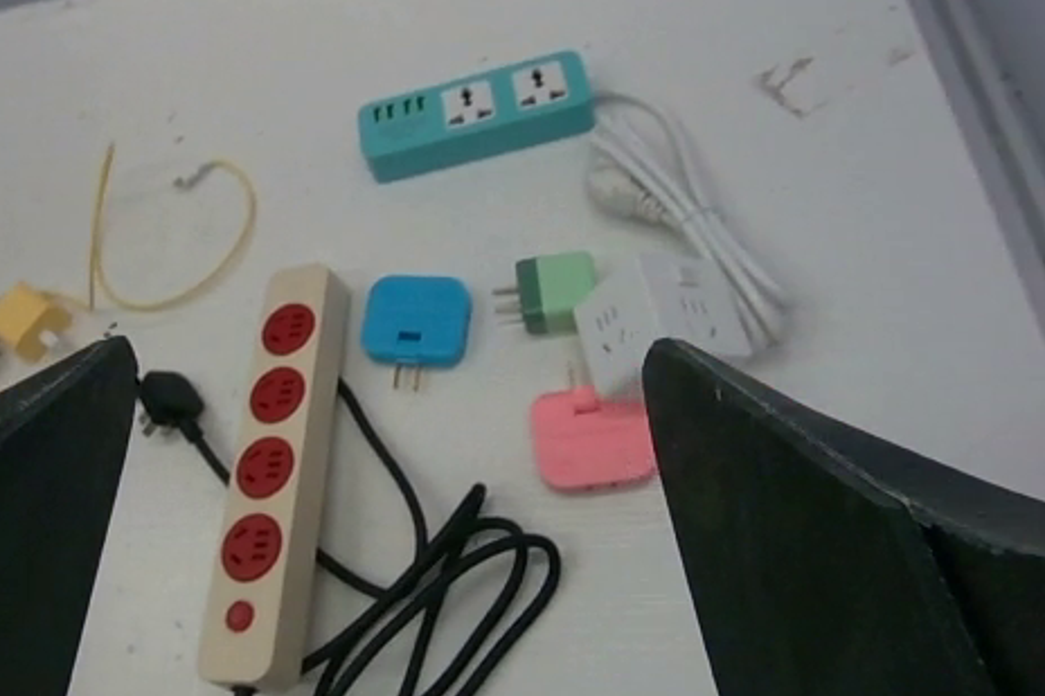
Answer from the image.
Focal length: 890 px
> To bring the yellow charger block at (25, 318) toward the beige socket strip, should the gripper drag it rightward in the image?
yes
> If the yellow charger block at (25, 318) and the beige socket strip swapped places, would the yellow charger block at (25, 318) end up farther left in the picture?
no
> The black plug lands on which side, right or left, if the image is flipped side-to-side?
right
> Does dragging the black plug leftward take it away from the middle of the image?
yes
